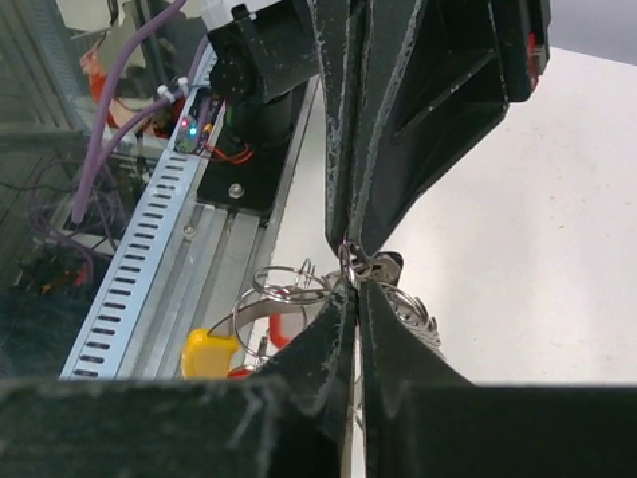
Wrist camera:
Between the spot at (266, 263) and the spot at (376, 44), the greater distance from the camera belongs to the spot at (266, 263).
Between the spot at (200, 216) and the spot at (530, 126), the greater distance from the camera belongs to the spot at (530, 126).
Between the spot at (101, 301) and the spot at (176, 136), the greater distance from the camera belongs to the spot at (176, 136).
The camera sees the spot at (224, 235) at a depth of 47.1 centimetres.
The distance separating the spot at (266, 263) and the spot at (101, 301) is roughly 13.4 centimetres.
